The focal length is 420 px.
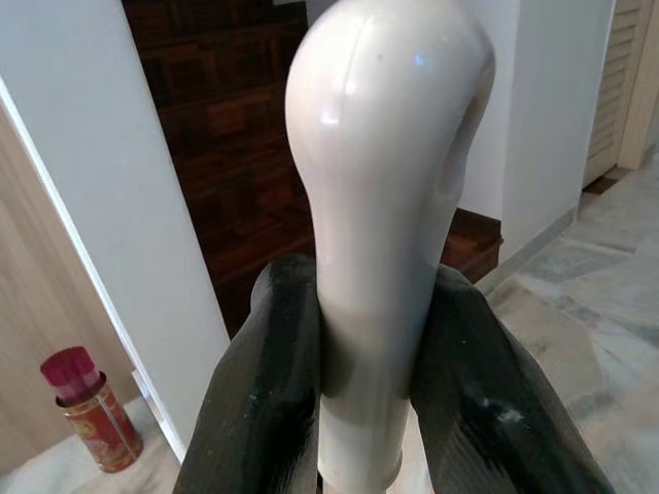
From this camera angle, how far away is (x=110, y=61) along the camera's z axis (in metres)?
0.49

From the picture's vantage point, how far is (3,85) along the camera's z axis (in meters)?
0.44

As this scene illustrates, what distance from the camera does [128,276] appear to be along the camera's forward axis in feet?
1.92

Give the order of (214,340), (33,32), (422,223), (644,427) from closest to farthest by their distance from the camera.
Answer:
(422,223) → (33,32) → (214,340) → (644,427)

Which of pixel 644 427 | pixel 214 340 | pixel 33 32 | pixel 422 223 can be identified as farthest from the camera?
pixel 644 427

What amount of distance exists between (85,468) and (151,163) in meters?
0.81

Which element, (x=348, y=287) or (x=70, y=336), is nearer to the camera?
(x=348, y=287)

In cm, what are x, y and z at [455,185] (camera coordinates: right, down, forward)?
(1.9, -0.9, 6.4)

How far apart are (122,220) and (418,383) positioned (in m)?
0.57

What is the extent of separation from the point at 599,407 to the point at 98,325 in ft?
3.84

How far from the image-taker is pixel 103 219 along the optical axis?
54.2cm

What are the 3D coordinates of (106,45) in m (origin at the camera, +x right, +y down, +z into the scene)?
(-0.265, -0.234, 0.482)

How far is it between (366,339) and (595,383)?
1136 mm

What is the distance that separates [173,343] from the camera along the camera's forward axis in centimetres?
66.3

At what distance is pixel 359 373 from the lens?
0.07 meters

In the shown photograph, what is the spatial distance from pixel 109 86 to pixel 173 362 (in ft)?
1.37

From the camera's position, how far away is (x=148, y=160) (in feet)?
1.81

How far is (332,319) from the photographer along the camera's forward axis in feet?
0.23

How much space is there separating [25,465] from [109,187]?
2.828 ft

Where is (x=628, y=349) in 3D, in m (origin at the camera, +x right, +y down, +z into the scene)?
(0.746, 0.260, 1.056)

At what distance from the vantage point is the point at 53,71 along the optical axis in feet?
1.51

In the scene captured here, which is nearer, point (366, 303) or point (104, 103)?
point (366, 303)

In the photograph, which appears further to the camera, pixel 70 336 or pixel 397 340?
pixel 70 336
